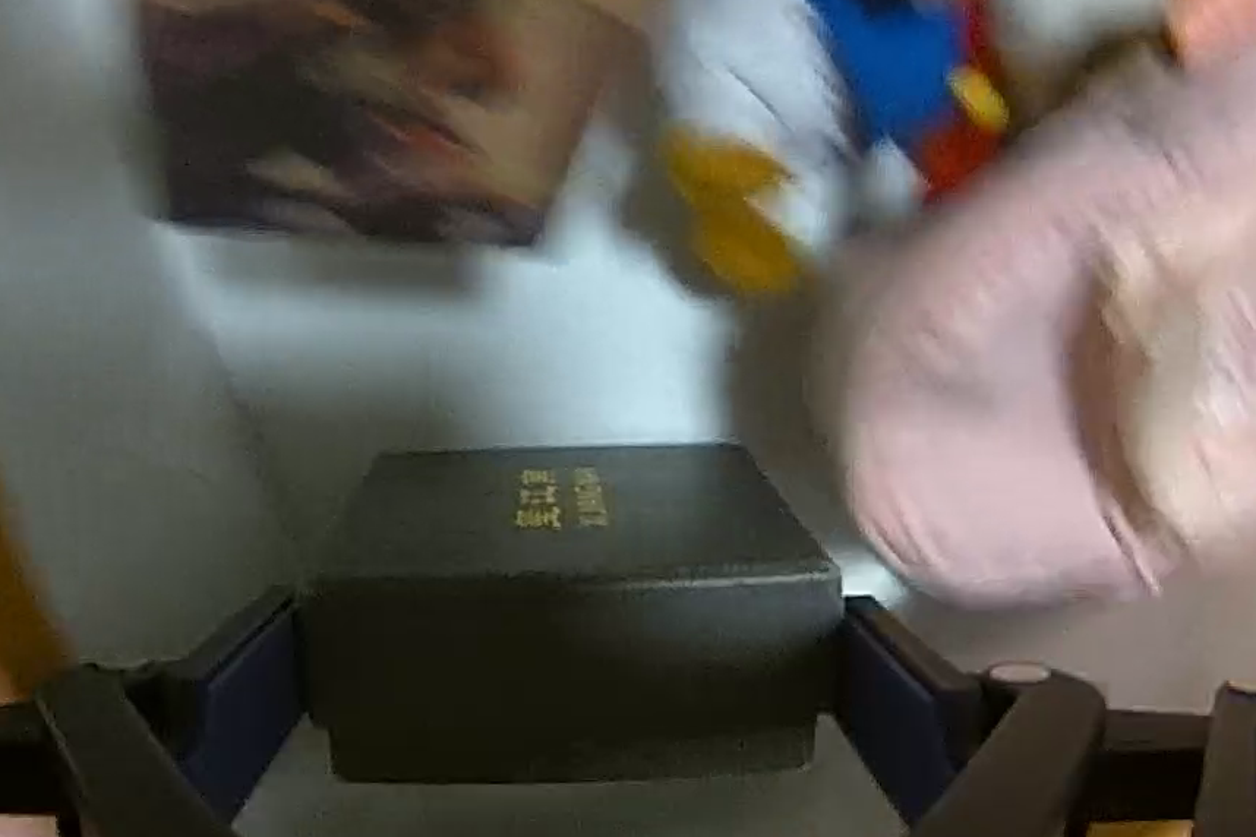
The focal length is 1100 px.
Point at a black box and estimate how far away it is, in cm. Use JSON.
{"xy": [574, 542], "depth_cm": 12.9}
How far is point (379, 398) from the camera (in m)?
0.20
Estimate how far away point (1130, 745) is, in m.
0.08
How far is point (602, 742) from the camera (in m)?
0.12
